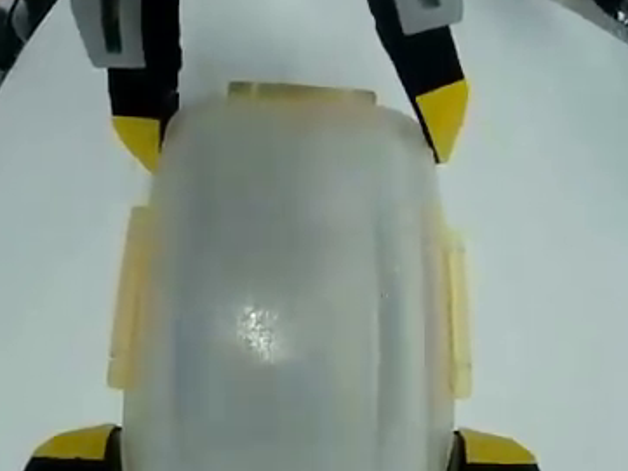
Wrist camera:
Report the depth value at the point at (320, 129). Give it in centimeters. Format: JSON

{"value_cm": 13}

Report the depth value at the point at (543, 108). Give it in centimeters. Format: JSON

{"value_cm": 28}

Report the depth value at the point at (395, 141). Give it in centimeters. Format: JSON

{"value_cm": 14}

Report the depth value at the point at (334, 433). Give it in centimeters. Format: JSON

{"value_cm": 10}

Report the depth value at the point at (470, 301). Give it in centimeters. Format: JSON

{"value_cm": 20}

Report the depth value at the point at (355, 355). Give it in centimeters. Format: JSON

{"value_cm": 11}

